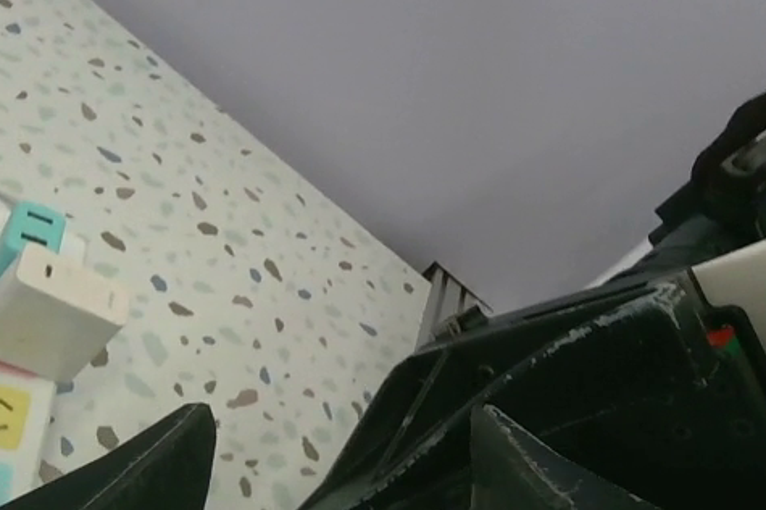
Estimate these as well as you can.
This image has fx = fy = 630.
Prompt: If this photo were mirrored horizontally, on which side of the gripper would the white adapter appear, left or right?
Options: left | right
Response: right

Prompt: Which vertical edge of the frame is the closest one to the white adapter, right or left?
Options: right | left
Response: left

Prompt: If this photo were printed and then turned round through a full circle, which side would the plug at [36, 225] be on, right or left?
Options: right | left
Response: left

Prompt: If the photo were flipped horizontally, which side would the plug be on, left or right?
Options: right | left
Response: right

